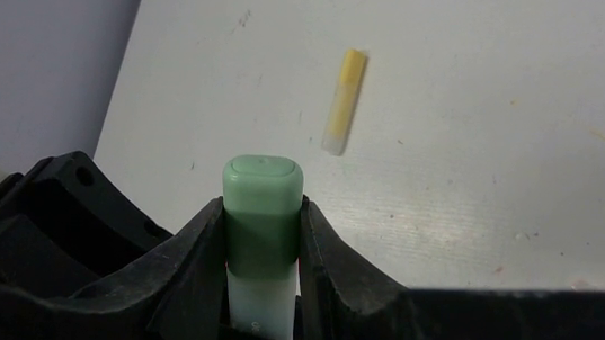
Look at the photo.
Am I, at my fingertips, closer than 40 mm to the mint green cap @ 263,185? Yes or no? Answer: Yes
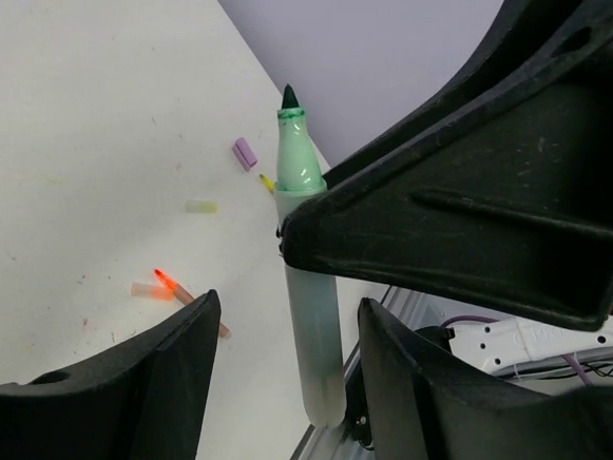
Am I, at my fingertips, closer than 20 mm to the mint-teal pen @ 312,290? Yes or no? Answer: No
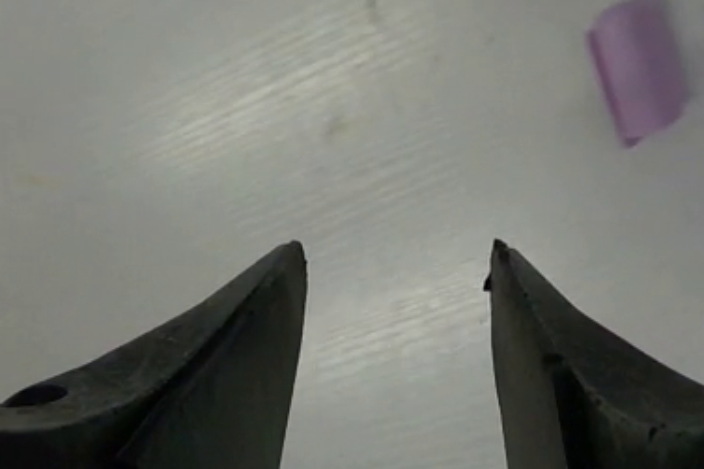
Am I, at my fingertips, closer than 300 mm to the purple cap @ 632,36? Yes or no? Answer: Yes
